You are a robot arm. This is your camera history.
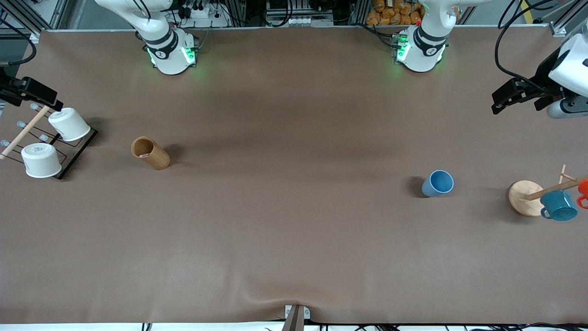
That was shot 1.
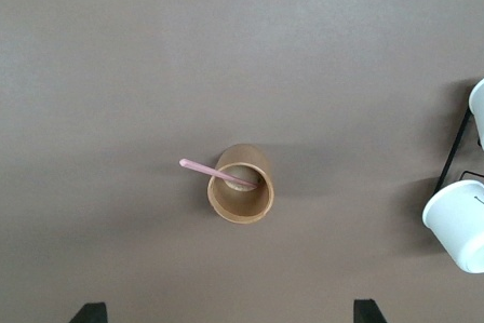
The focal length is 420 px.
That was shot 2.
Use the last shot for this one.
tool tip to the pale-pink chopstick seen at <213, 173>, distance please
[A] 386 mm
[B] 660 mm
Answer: A
